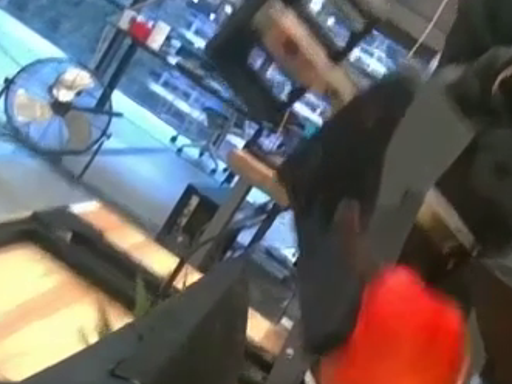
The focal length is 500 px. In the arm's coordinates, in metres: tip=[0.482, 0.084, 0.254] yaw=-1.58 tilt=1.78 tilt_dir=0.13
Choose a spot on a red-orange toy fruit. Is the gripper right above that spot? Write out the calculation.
Red-orange toy fruit: at (392, 377)
Spot straight below the gripper: (371, 281)
Error right in the image ≈ 0.007 m
Error up in the image ≈ -0.023 m
Image right, in the arm's axes = (cos(yaw), sin(yaw)) = (cos(-1.58), sin(-1.58)) = (-0.009, -1.000)
Image up, in the arm's axes = (-sin(yaw), cos(yaw)) = (1.000, -0.009)
Move = error right * image right + error up * image up = 0.007 * (-0.009, -1.000) + (-0.023) * (1.000, -0.009) = (-0.023, -0.007) m
New position = tip + move = (0.482, 0.084) + (-0.023, -0.007) = (0.459, 0.077) m
Length of the move = sqrt((-0.023)^2 + (-0.007)^2) = 0.024 m
Lined up (within 0.02 m)? 0.024 >= 0.02, so no
